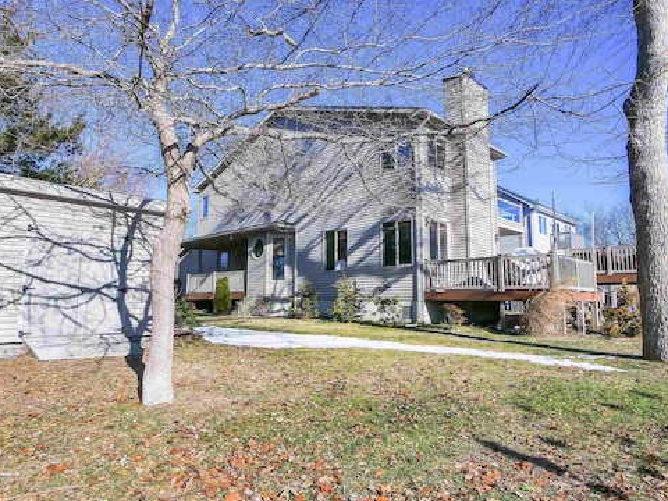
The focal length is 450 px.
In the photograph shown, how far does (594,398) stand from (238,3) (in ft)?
18.5

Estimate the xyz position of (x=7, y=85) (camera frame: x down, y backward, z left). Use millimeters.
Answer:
(-1736, -4716, 3439)

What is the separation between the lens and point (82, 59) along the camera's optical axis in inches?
185

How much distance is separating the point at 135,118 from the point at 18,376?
396 cm

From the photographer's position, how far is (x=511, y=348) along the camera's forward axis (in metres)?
9.02

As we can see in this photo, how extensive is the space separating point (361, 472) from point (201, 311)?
1918 cm

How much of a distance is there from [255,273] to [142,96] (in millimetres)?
13532

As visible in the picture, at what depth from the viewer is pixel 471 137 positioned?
6.03 meters

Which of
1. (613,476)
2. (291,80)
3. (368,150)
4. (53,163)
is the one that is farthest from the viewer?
(53,163)

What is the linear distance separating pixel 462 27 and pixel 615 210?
4821cm

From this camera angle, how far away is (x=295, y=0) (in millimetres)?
4682

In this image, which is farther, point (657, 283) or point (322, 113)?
point (657, 283)

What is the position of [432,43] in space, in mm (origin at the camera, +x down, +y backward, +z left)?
(-2196, -4830, -1041)

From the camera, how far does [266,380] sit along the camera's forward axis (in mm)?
6041

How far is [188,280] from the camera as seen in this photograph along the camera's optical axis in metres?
21.7

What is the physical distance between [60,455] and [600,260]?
16.5 meters

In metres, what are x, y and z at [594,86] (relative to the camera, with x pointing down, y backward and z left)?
(-1.73, -4.83, -2.75)

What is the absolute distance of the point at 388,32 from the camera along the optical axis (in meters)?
4.92

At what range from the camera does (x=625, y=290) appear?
1255 cm

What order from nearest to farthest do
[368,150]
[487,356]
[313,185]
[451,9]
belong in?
1. [451,9]
2. [368,150]
3. [487,356]
4. [313,185]

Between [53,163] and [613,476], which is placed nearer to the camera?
[613,476]

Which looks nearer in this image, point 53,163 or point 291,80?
point 291,80

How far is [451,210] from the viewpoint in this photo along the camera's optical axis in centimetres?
1597
